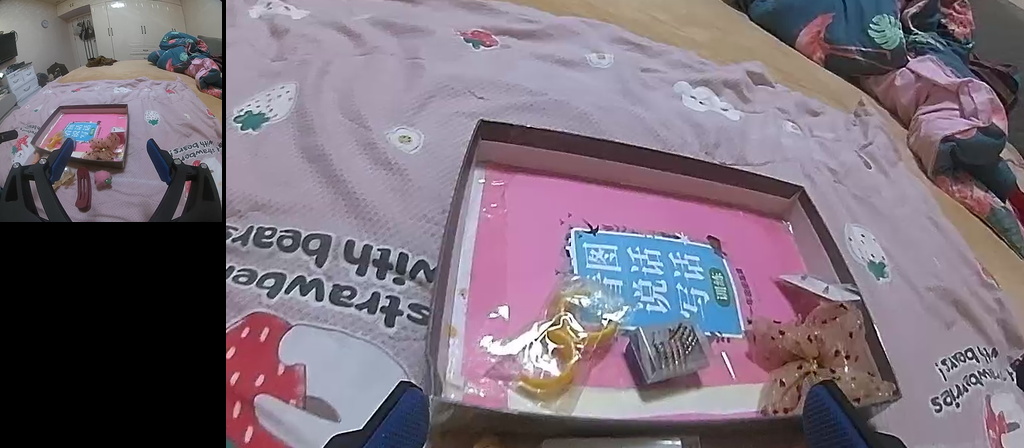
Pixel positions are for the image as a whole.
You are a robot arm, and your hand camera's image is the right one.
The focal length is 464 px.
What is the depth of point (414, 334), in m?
0.244
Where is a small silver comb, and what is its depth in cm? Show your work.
Position in the image: (668, 352)
Edge pixels: (660, 325), (675, 380)
Size in the image = √((675 - 660)² + (380 - 325)²) = 57 px
True size ≈ 3.5 cm
Depth = focal length × true size / size in the image = 464 × 3.5 / 57 = 28.5 cm
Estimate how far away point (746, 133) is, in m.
0.530
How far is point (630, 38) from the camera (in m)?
0.605
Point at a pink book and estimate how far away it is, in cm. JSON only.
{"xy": [524, 219], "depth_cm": 33.1}
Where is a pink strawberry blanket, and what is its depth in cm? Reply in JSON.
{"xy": [314, 174], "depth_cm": 28.1}
